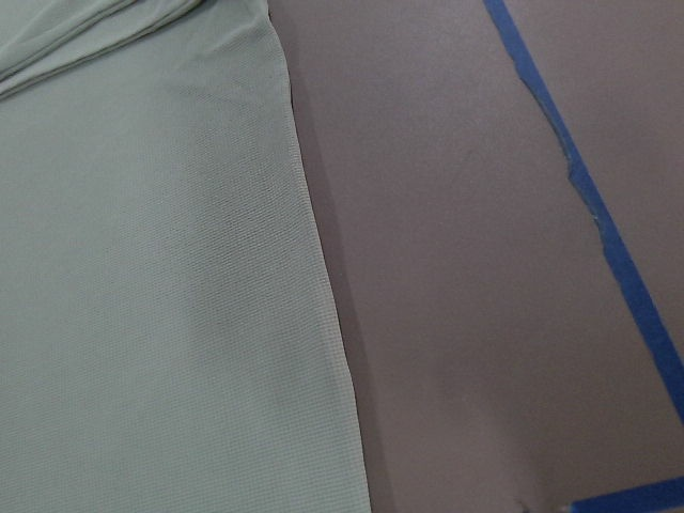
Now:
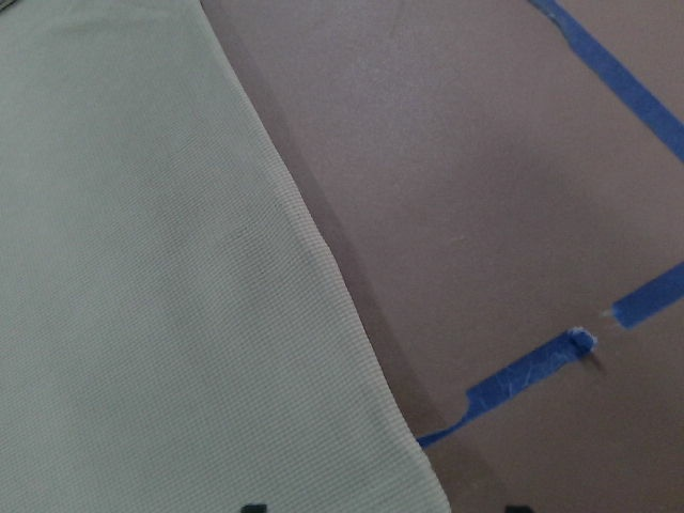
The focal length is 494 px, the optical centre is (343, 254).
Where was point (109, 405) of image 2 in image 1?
[150, 446]
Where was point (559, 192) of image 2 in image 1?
[555, 389]
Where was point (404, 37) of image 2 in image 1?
[460, 194]
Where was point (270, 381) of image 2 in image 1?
[279, 472]
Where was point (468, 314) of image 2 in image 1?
[450, 471]
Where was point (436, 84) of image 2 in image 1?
[476, 250]
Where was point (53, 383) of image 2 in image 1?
[110, 411]
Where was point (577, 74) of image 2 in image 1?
[602, 282]
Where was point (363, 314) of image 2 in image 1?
[366, 440]
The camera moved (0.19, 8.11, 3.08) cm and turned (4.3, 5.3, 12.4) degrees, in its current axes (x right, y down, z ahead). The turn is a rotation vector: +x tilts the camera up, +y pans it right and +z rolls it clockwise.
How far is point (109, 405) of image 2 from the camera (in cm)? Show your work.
In image 1: (150, 446)
Lens distortion: small
With the camera's turn undone = (150, 446) rotated by (-4.3, -5.3, -12.4) degrees = (142, 544)
Parallax in y = 544 - 405 = 139 px
Pixels from centre = 544 - 254 = 290 px
Depth = (focal length * move down - pixels from centre * move ahead) / parallax = (494 * 8.11 - 290 * 3.08) / 139 = (4006.34 - 893.2) / 139 = 3113.14 / 139 = 22.4 cm
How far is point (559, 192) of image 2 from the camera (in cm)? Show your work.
In image 1: (555, 389)
Lens distortion: small
With the camera's turn undone = (555, 389) rotated by (-4.3, -5.3, -12.4) degrees = (534, 380)
Parallax in y = 380 - 192 = 188 px
Pixels from centre = 380 - 254 = 126 px
Depth = (focal length * move down - pixels from centre * move ahead) / parallax = (494 * 8.11 - 126 * 3.08) / 188 = (4006.34 - 388.08) / 188 = 3618.26 / 188 = 19.2 cm
